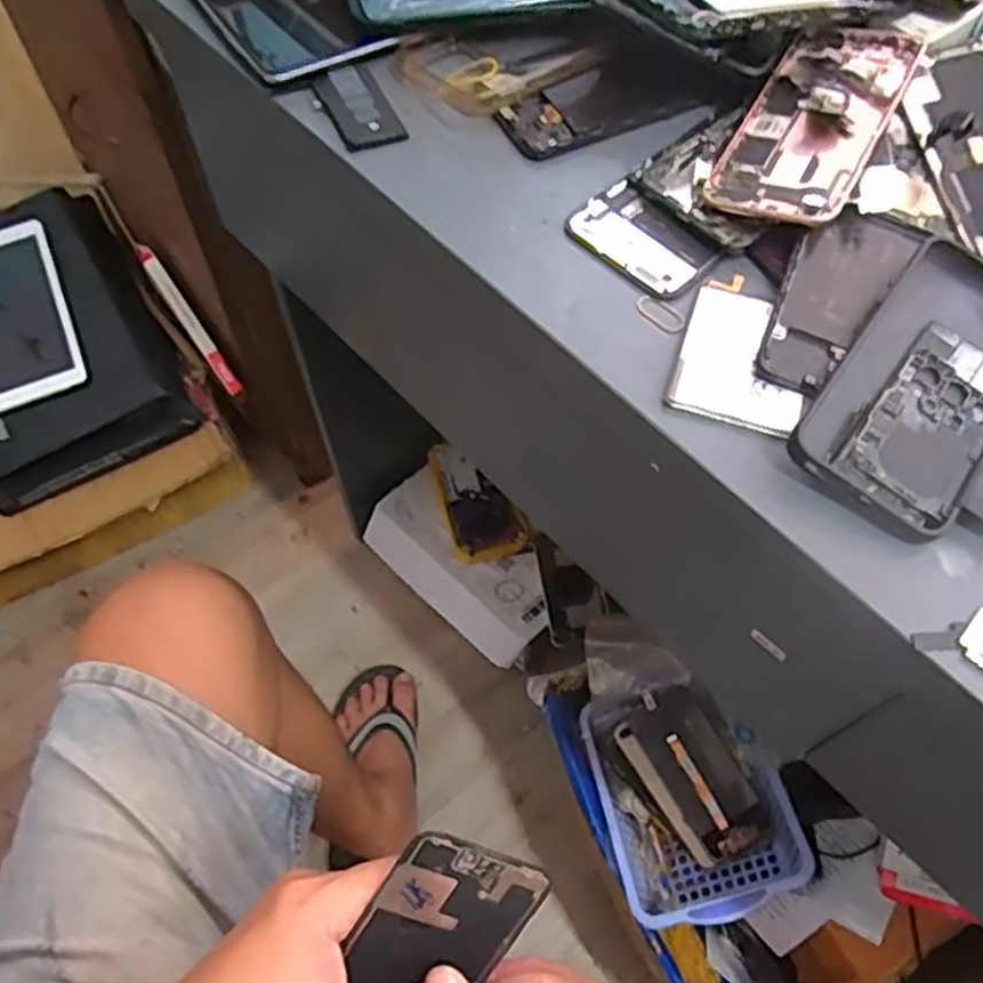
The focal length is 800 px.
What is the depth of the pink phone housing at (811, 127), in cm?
40.3
